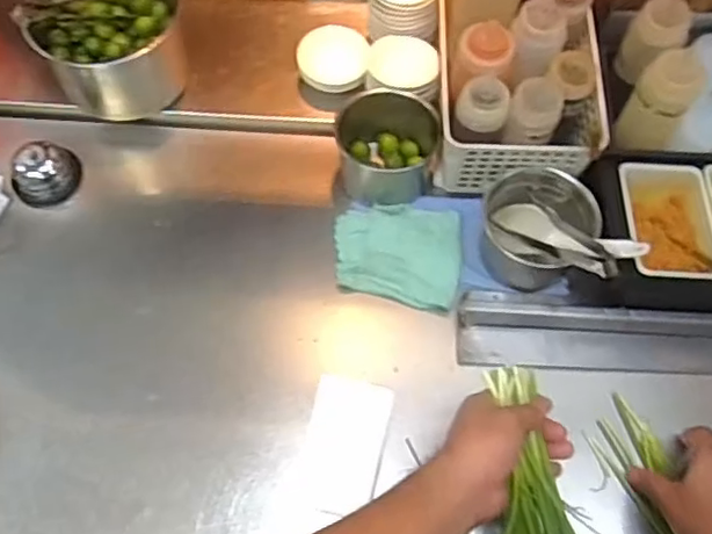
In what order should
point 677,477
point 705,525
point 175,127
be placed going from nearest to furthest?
point 705,525 → point 677,477 → point 175,127

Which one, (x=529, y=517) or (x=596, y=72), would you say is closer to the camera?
(x=529, y=517)

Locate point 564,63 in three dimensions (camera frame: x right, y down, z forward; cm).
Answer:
(21.0, -20.5, 70.3)

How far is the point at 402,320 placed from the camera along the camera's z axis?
2.480 feet

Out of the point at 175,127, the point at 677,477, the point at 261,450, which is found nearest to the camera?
the point at 677,477

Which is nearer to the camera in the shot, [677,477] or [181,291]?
[677,477]

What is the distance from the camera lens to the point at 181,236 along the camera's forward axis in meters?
0.823

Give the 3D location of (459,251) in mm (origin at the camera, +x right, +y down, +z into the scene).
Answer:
(117, -18, 785)

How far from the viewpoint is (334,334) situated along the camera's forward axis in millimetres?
755

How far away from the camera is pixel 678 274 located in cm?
69.2

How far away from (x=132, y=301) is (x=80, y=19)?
35.2 centimetres

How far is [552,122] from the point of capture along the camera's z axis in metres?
0.712

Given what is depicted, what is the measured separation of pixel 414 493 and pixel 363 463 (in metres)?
0.207

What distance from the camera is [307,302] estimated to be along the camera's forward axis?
2.547 ft

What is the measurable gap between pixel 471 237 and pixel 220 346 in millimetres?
308

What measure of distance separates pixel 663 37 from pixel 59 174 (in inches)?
26.89

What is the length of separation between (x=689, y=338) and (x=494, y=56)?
0.363 m

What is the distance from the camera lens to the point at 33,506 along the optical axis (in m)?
0.675

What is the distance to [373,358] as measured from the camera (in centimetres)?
74.4

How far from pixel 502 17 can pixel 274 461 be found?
50.4cm

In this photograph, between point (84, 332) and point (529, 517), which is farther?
point (84, 332)

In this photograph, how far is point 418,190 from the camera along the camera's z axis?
0.822 metres

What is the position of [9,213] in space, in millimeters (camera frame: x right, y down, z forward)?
(-405, -63, 817)
